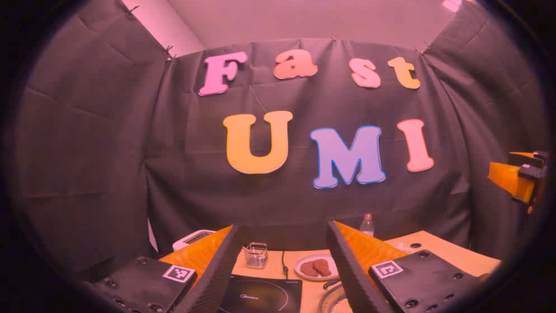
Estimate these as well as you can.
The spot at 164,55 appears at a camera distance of 1018 mm.
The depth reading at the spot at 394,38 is 1721 mm.
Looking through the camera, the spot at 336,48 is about 991 mm away.
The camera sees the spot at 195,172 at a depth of 866 mm.
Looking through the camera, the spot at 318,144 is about 863 mm away.
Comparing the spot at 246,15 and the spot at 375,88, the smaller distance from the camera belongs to the spot at 375,88.
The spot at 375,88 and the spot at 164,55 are 1590 mm apart.
